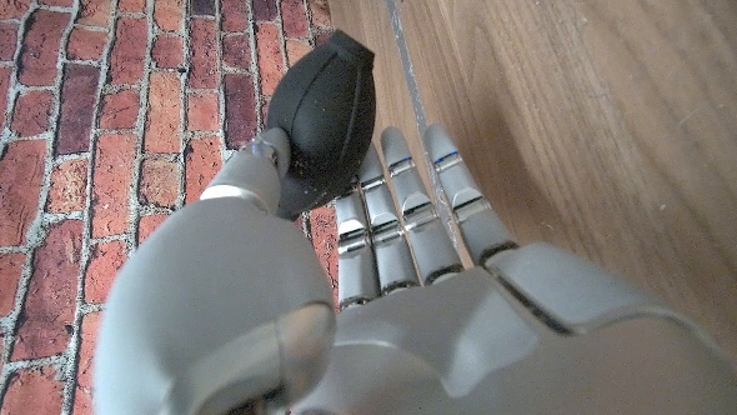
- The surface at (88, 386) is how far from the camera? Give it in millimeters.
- In camera coordinates, the surface at (88, 386) has a depth of 351 mm.
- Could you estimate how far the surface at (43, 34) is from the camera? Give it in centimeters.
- From where the picture was taken, the surface at (43, 34) is about 52.5 cm away.
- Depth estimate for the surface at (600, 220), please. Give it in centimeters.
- The depth of the surface at (600, 220) is 14.5 cm.
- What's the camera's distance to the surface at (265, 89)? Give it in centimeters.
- The camera is separated from the surface at (265, 89) by 60.3 cm.
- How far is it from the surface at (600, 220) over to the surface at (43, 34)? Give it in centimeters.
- The 3D distance between the surface at (600, 220) and the surface at (43, 34) comes to 88.7 cm.
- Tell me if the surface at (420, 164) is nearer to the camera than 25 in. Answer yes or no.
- Yes
